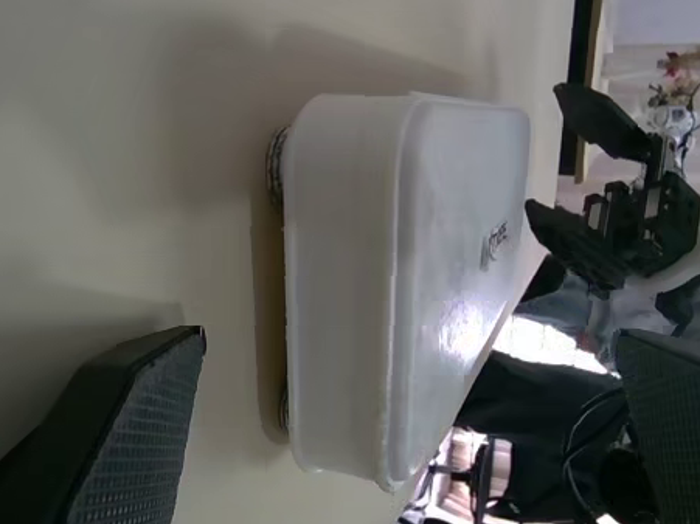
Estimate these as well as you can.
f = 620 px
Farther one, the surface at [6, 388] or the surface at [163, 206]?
the surface at [163, 206]
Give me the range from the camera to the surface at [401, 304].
~11.1 centimetres
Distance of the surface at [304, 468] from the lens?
~13.1 centimetres
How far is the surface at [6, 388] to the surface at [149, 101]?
~4.5 centimetres
